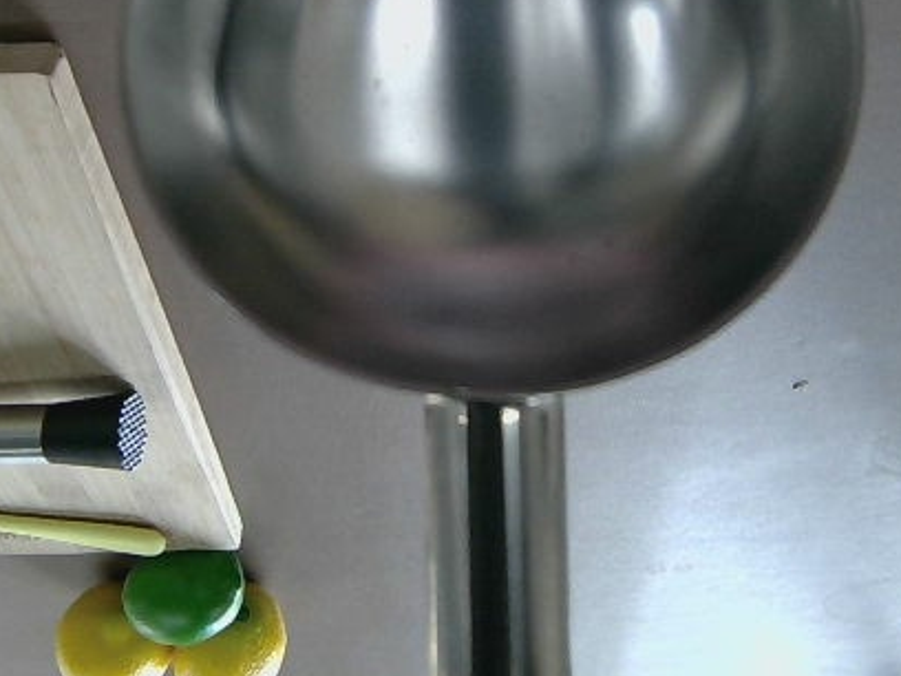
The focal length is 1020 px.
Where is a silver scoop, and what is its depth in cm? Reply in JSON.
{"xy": [491, 45], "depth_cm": 11.9}
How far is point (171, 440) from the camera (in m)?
0.457
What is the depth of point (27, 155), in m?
0.330
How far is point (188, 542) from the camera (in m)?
0.530
